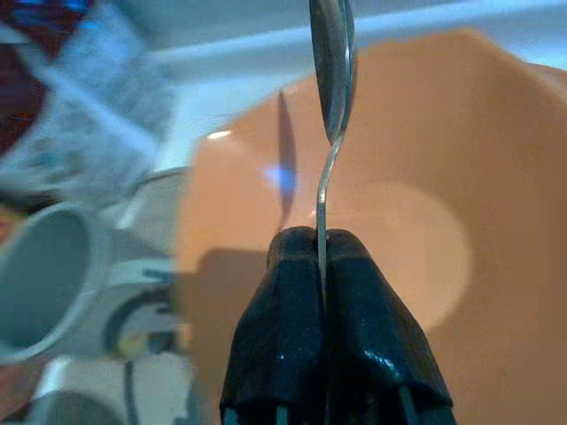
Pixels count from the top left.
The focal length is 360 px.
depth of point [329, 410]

Around 6.5 cm

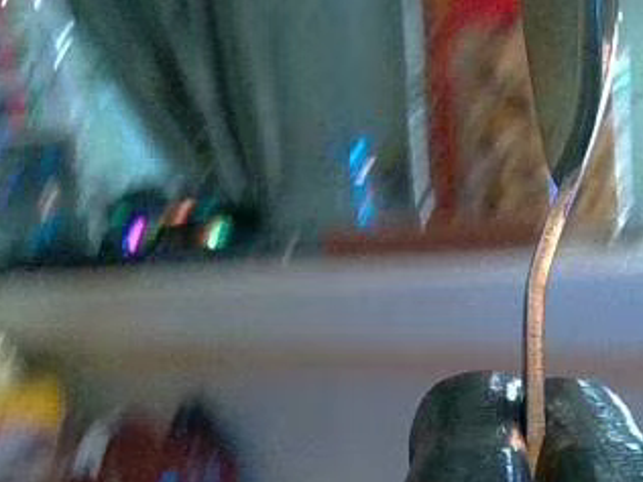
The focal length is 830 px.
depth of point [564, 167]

Around 10.3 cm

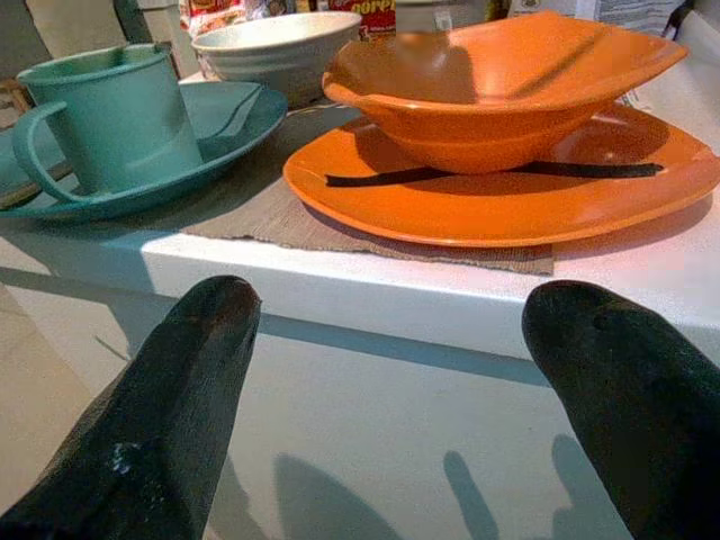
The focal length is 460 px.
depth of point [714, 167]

Around 20.2 cm

